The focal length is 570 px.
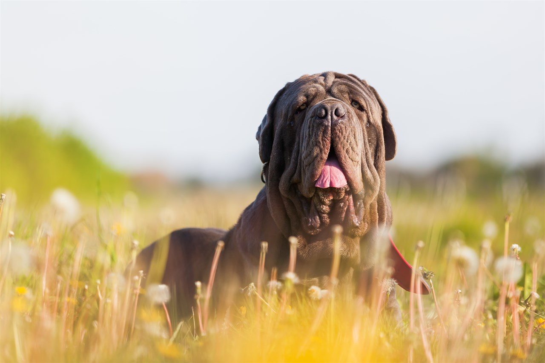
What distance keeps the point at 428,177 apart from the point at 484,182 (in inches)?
160

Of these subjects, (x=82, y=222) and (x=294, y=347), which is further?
(x=82, y=222)

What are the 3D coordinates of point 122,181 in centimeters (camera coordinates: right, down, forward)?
(-464, 1, 1756)

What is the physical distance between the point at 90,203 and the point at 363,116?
944cm

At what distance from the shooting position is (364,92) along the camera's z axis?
11.7ft

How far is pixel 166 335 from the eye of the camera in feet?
9.78

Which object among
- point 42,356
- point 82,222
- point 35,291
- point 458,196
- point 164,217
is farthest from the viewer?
point 458,196

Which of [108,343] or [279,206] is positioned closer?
[108,343]

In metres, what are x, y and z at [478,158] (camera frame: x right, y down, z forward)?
(9.33, -1.04, 25.69)

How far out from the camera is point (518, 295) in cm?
236

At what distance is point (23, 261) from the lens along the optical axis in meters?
2.24

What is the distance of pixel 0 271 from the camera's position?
2.56m

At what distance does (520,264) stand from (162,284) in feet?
8.07

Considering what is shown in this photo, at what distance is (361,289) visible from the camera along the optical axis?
10.6 ft

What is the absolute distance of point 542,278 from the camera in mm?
4074

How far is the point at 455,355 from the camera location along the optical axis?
2219mm

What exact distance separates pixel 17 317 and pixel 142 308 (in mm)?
601

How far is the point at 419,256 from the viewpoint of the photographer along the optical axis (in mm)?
4645

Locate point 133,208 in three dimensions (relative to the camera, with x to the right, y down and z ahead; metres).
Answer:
(-1.14, 0.22, 4.65)

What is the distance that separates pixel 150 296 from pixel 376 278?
3.46 feet

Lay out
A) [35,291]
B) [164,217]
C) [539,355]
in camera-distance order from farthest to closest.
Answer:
[164,217]
[35,291]
[539,355]

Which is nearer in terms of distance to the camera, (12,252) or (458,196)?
(12,252)

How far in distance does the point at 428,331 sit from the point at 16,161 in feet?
38.9
